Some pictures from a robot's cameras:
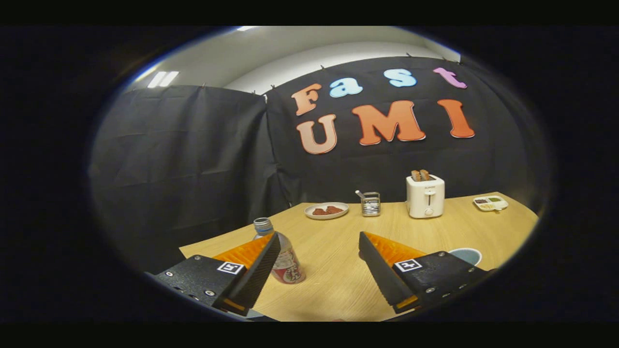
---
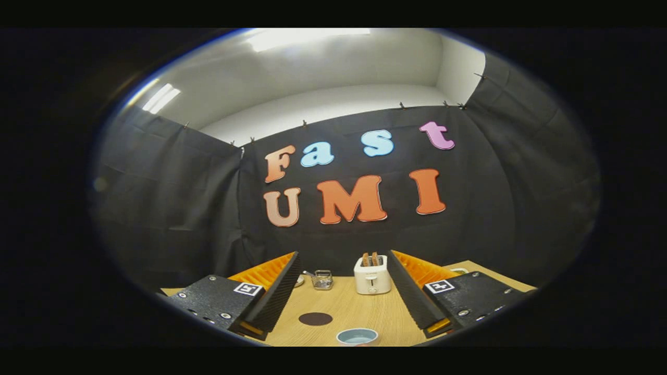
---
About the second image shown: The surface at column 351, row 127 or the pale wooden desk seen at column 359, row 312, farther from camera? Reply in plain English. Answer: That's the surface at column 351, row 127.
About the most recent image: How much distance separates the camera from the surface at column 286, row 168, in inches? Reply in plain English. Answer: Looks like 49.1 inches.
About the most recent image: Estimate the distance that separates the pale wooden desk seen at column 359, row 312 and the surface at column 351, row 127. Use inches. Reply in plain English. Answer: roughly 45.6 inches
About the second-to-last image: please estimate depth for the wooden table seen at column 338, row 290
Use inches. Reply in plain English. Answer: Depth: 8.5 inches.
